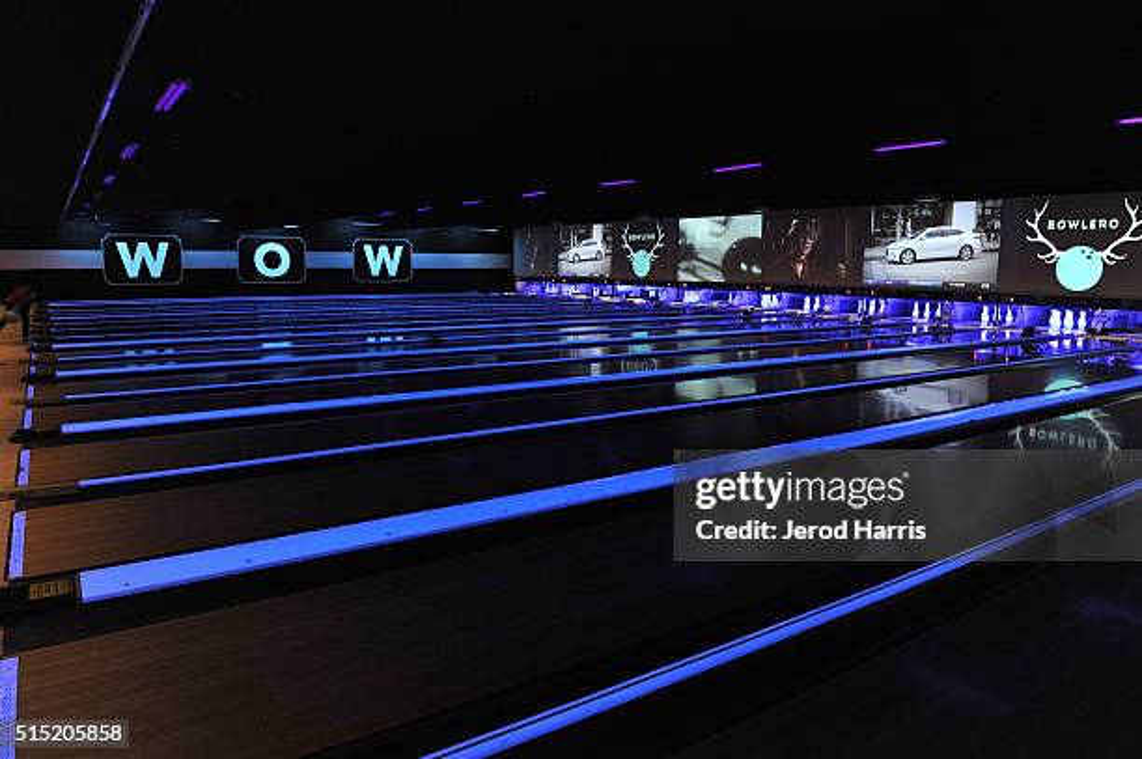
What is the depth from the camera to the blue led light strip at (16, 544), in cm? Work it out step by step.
Opposite edges: (18, 511), (16, 578)
True size across the line of sight ~ 22.1 cm
Size in the image = sqrt((18 - 16)**2 + (578 - 511)**2) = 67 px
Focal length ~ 790 px
Depth = focal length * true size / size in the image = 790 * 22.1 / 67 = 260.6 cm
